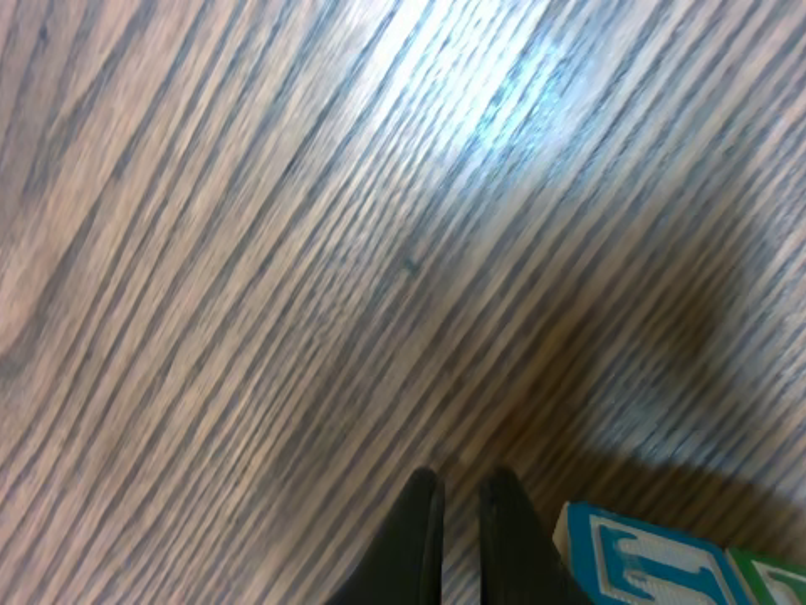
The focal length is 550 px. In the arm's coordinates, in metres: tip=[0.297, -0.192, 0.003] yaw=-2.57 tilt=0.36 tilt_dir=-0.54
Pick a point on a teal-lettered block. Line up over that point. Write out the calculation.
Teal-lettered block: at (773, 577)
Where the gripper would land: (460, 470)
Offset right in the image ≈ 0.055 m
Offset up in the image ≈ -0.013 m
Image right, in the arm's axes = (cos(yaw), sin(yaw)) = (cos(-2.57), sin(-2.57)) = (-0.841, -0.541)
Image up, in the arm's axes = (-sin(yaw), cos(yaw)) = (0.541, -0.841)
Move = offset right × image right + offset up × image up = 0.055 × (-0.841, -0.541) + (-0.013) × (0.541, -0.841) = (-0.053, -0.019) m
Target = tip + move = (0.297, -0.192) + (-0.053, -0.019) = (0.244, -0.211) m
Distance to move = √((-0.053)² + (-0.019)²) = 0.056 m
Lined up to begin with (within 0.02 m)? 0.056 ≥ 0.02, so no
